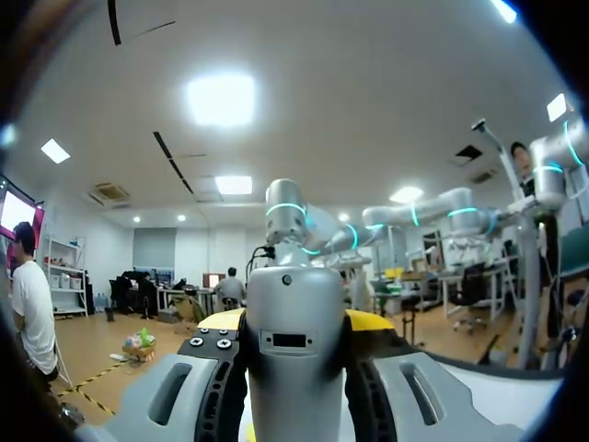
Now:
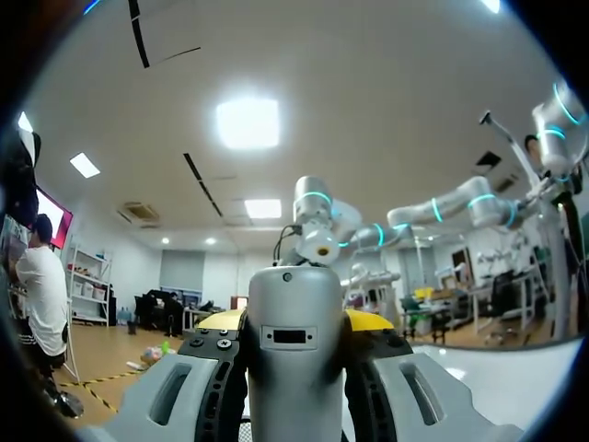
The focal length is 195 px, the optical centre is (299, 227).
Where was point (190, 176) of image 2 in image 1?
[160, 154]
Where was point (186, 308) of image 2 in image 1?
[160, 288]
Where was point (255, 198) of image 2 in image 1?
[226, 175]
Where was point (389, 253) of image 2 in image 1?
hidden
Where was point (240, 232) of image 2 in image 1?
[211, 208]
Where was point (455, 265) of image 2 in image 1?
[425, 248]
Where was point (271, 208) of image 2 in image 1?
[242, 185]
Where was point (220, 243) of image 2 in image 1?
[191, 219]
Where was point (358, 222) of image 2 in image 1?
[332, 230]
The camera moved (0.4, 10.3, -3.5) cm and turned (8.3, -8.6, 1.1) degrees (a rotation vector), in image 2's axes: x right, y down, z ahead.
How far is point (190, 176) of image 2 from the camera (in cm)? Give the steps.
Same point in image 1: (160, 154)
Lens distortion: too large to triangulate
Depth ~ 242.1 cm
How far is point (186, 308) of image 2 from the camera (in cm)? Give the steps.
Same point in image 1: (160, 288)
Lens distortion: too large to triangulate
Depth ~ 402.4 cm
